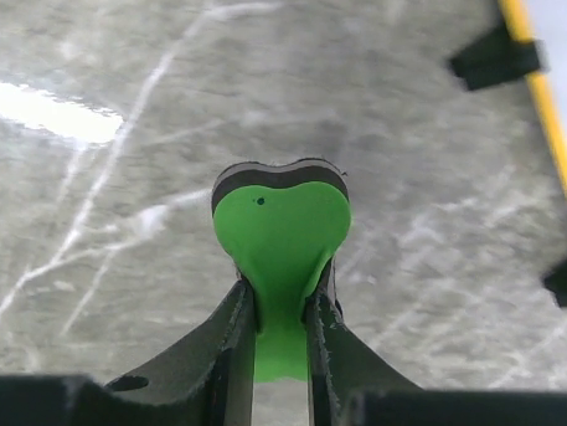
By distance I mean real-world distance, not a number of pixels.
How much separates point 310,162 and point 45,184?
136mm

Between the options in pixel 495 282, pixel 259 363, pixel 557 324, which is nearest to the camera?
pixel 259 363

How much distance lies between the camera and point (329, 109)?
21.9 cm

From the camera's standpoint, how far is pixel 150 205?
0.226 metres

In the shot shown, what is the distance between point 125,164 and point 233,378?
153 mm

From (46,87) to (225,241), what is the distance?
4.66 inches

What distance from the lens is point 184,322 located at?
0.259m

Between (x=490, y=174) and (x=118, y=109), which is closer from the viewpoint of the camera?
(x=118, y=109)

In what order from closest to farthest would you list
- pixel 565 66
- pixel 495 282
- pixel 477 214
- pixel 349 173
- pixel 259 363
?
1. pixel 259 363
2. pixel 565 66
3. pixel 349 173
4. pixel 477 214
5. pixel 495 282

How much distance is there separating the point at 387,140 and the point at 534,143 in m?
0.079

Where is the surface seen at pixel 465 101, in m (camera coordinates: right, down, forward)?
(0.086, -0.052, 0.227)

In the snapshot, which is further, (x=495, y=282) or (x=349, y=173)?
(x=495, y=282)

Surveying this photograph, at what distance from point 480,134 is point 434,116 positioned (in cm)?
2.8

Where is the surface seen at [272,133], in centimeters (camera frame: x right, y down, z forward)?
(-0.5, -3.5, 22.0)

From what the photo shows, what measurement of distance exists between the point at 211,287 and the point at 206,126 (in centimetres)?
8.5

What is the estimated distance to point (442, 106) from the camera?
0.226m

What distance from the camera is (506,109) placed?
0.232m

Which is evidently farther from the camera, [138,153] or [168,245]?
[168,245]

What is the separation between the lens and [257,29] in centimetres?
20.0

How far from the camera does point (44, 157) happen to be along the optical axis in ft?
0.687

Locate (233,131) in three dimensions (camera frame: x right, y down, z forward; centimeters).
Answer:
(-2.1, -3.6, 21.7)

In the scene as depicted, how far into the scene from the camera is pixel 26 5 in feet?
0.604

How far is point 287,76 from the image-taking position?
210 mm
